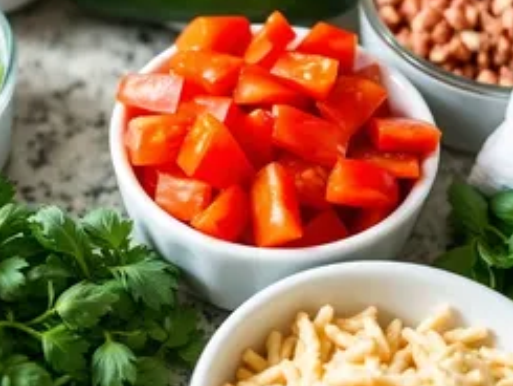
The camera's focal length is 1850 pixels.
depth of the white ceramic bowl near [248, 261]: 68.7 centimetres
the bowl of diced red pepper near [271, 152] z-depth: 71.3 centimetres
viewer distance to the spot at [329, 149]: 70.4 centimetres
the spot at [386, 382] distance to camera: 64.1 centimetres
